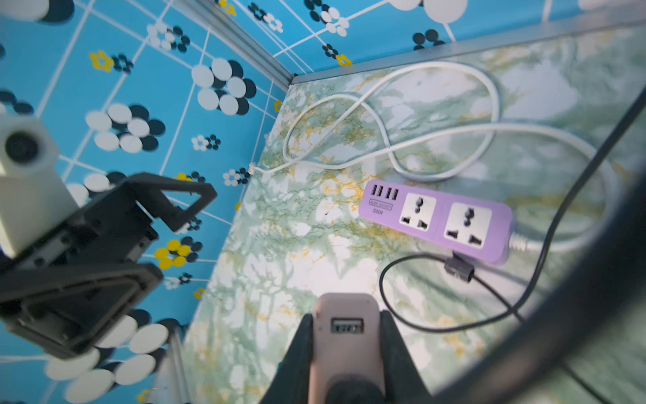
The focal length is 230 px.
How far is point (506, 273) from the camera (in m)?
0.20
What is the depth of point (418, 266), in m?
0.26
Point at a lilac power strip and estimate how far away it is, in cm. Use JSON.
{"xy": [467, 225], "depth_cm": 21.2}
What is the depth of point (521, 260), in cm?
20.1
